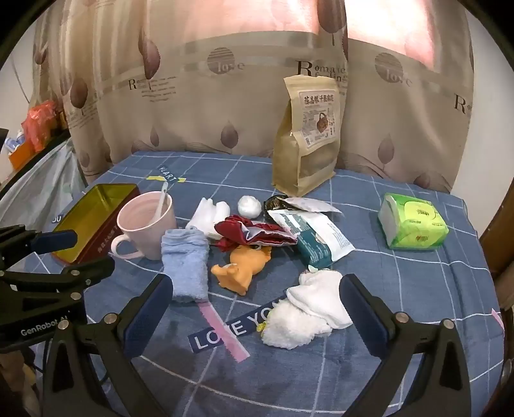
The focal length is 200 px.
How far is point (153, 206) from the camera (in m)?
0.311
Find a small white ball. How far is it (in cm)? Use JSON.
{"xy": [249, 206], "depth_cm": 34.9}
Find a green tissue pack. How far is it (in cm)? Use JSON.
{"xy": [412, 224], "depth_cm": 25.7}
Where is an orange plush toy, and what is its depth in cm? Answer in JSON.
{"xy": [243, 269], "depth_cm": 23.6}
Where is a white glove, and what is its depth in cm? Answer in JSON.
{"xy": [208, 212], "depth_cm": 33.3}
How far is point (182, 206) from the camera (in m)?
0.397
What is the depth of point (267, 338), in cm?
18.1
